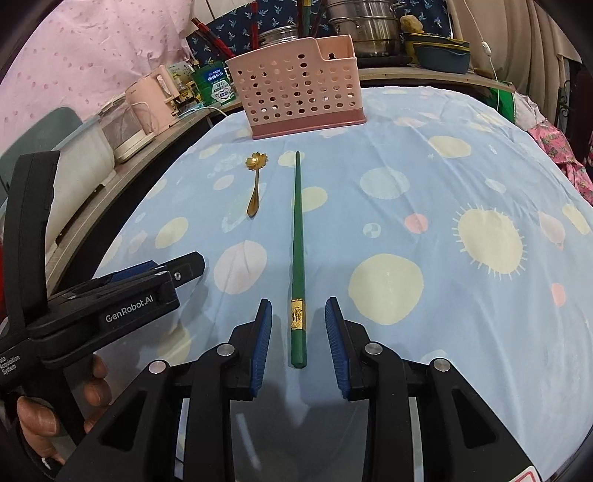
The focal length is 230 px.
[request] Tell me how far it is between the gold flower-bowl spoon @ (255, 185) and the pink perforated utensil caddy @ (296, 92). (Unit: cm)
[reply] Looks like 16.7 centimetres.
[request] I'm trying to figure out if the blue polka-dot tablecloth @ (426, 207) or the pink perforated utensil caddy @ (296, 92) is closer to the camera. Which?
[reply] I'd say the blue polka-dot tablecloth.
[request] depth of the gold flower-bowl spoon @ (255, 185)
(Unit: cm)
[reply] Approximately 24.2 centimetres.
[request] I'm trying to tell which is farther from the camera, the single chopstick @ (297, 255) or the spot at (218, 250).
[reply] The spot at (218, 250) lies farther out.
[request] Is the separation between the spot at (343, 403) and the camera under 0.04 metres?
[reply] No
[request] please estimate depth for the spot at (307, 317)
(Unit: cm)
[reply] Somewhere near 13.0 centimetres.
